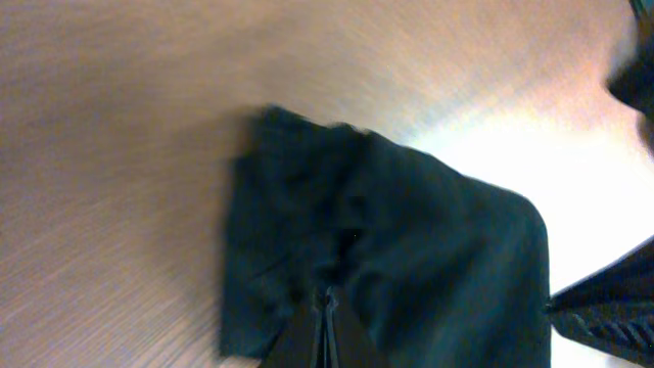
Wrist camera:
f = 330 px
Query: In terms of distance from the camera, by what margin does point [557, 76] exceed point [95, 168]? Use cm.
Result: 13.1 centimeters.
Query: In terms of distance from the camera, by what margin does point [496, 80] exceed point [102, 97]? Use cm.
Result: 10.1 centimeters.
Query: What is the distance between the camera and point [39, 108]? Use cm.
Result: 17.7 centimeters.
